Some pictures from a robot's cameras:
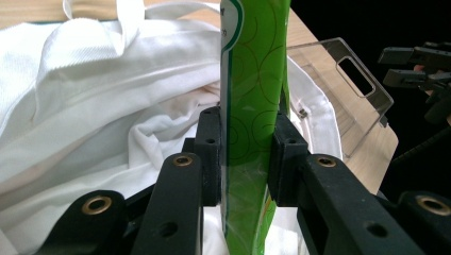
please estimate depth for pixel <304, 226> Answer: Somewhere near 0.075 m.
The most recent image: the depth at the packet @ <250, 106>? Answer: Depth: 0.085 m.
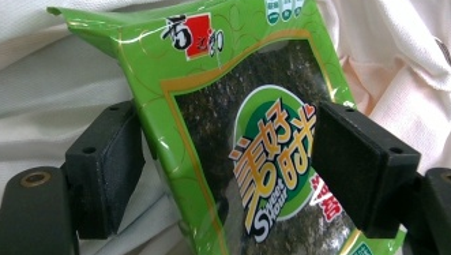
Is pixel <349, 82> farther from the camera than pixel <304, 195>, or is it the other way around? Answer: It's pixel <349, 82>.
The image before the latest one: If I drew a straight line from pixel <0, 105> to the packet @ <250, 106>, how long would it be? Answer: roughly 0.135 m
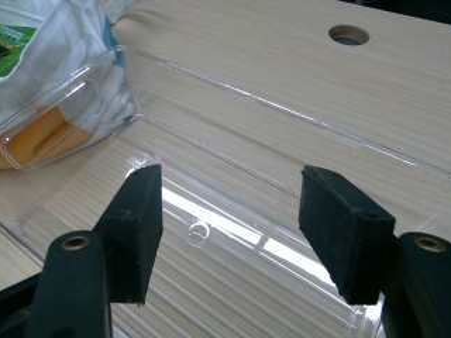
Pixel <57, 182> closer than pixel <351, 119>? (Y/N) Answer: Y
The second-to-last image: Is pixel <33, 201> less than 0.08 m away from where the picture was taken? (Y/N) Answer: Y
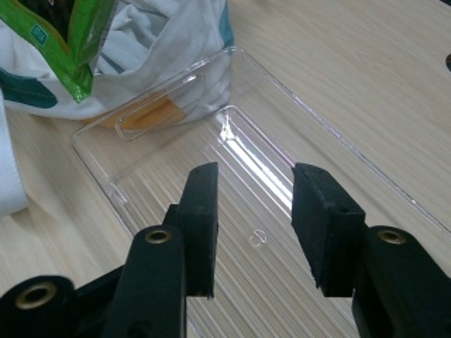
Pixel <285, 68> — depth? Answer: 0.352 m from the camera.
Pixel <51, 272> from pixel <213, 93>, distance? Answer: Approximately 0.214 m.
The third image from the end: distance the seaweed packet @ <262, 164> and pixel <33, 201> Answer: 0.073 m
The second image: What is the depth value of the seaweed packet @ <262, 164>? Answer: The depth is 0.109 m.
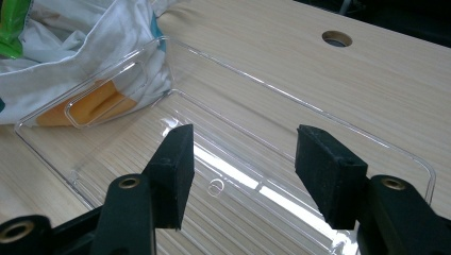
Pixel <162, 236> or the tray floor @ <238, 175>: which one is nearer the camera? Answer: The closer one is pixel <162, 236>.
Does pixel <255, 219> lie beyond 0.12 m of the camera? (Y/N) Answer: Y
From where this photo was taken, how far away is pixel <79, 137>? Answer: 0.256 m.
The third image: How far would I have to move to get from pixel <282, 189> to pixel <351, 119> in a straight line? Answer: Approximately 0.112 m.
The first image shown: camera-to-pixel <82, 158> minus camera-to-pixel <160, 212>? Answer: Around 0.135 m, I think.
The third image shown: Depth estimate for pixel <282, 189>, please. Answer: It's 0.255 m away.
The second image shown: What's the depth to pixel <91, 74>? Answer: Depth: 0.132 m.
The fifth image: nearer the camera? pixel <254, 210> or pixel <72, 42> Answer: The nearer one is pixel <254, 210>.
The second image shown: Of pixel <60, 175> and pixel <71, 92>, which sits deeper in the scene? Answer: The farther one is pixel <71, 92>.
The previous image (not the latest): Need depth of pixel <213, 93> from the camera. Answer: Close to 0.307 m.
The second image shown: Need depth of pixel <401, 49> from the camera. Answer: Its depth is about 0.171 m.
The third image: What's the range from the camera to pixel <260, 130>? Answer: 0.295 m from the camera.
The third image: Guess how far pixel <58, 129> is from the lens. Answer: I'd say 0.247 m.
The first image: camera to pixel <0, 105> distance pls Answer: Pixel <0, 105> sits about 0.123 m away.
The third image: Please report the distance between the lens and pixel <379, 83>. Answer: It's 0.337 m away.
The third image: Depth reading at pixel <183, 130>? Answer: I'd estimate 0.294 m.
